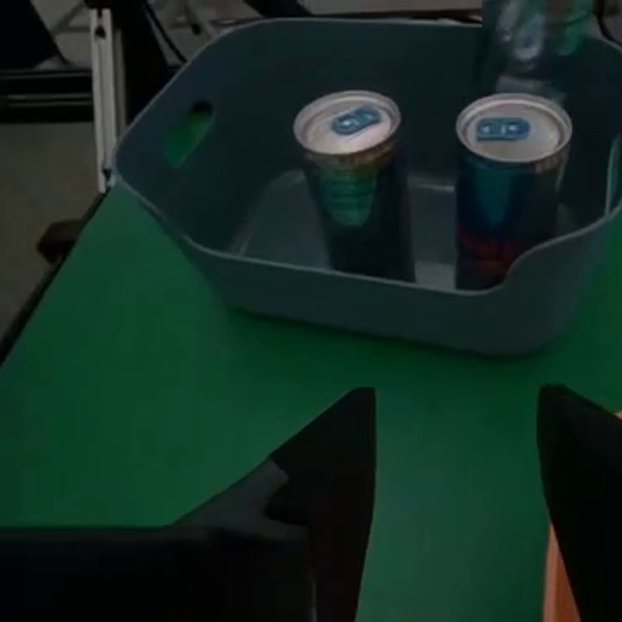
Query: How far are the tips of the gripper jaws from the blue-grey plastic bin at (x=230, y=201)?
Result: 340 mm
